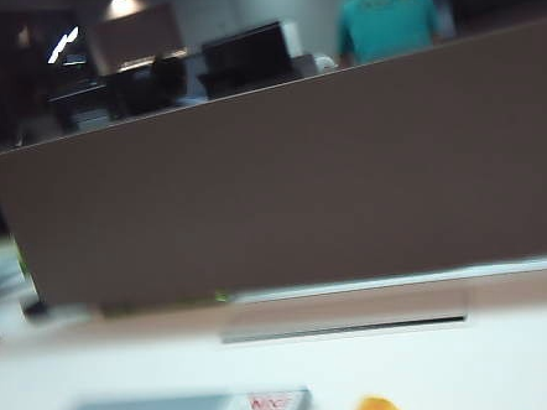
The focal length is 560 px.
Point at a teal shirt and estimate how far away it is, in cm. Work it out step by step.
Position in the image: (386, 20)
Edges: (339, 27), (434, 4)
Apparent span = sqrt((434 - 339)^2 + (27 - 4)^2) = 98 px
Actual span ≈ 49.7 cm
Depth = focal length * actual span / apparent span = 560 * 49.7 / 98 = 284.0 cm
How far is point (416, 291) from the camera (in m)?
0.870
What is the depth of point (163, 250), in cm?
96.8
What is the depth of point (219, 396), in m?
0.681
